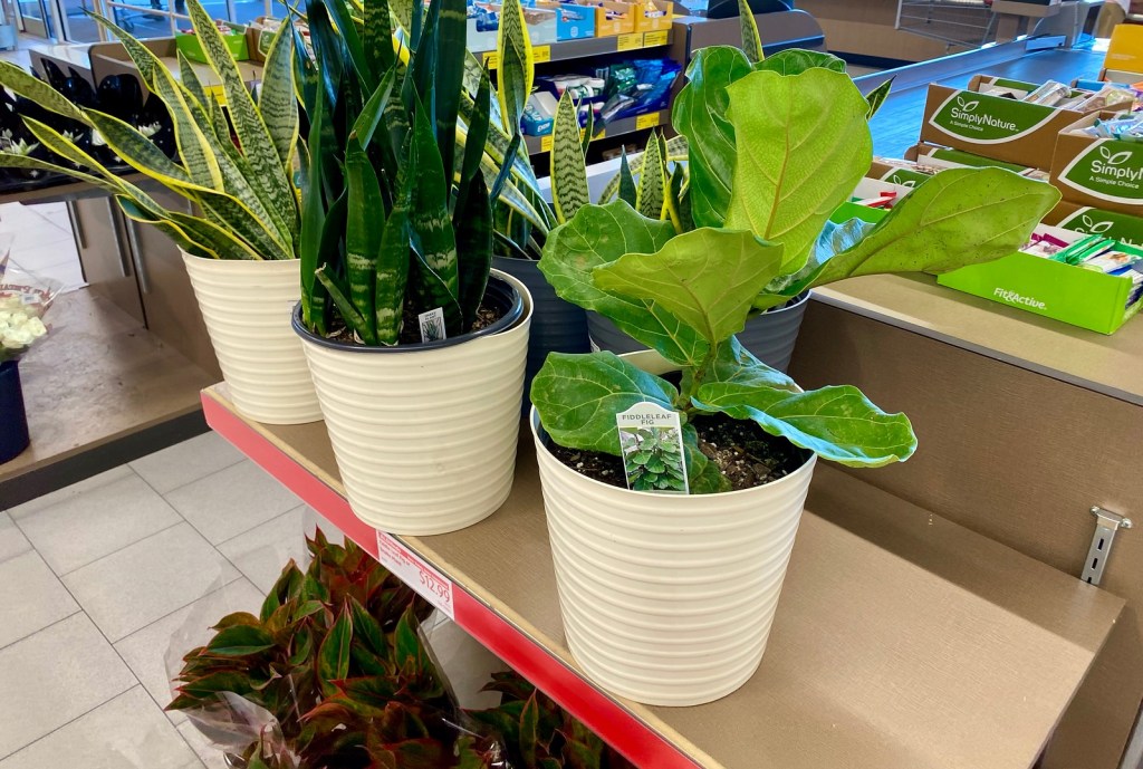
> How far from the camera would you say the price tag at (415, 573) is?
It's roughly 0.970 m from the lens.
> is the spot at pixel (610, 621) nearer to camera compared to the blue-gray planter pot at (752, 337)
(yes/no)
Yes
> So how far away from us is the white ribbed pot at (669, 575) in this picture?
It's roughly 0.739 m from the lens.
